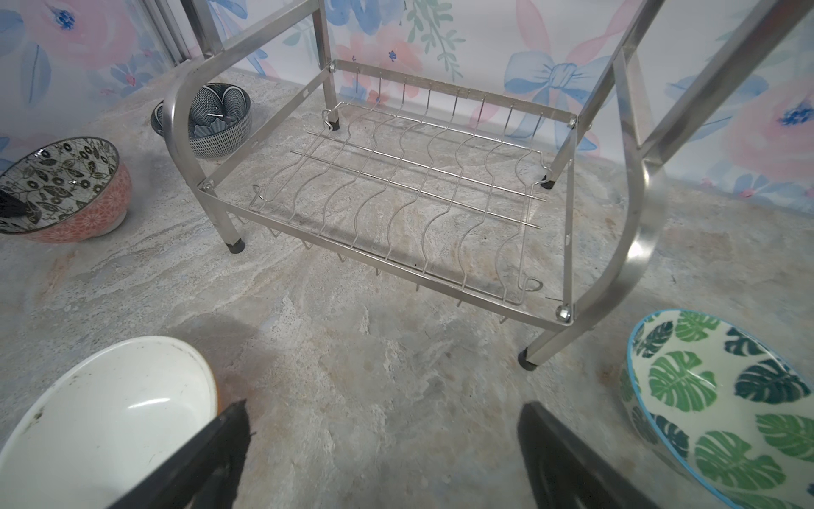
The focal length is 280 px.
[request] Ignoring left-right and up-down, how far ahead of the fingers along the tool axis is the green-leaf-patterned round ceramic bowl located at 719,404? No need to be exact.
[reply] about 0.08 meters
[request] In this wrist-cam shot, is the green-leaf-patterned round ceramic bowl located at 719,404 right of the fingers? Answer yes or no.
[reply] yes
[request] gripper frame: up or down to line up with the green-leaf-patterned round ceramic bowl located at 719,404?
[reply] down
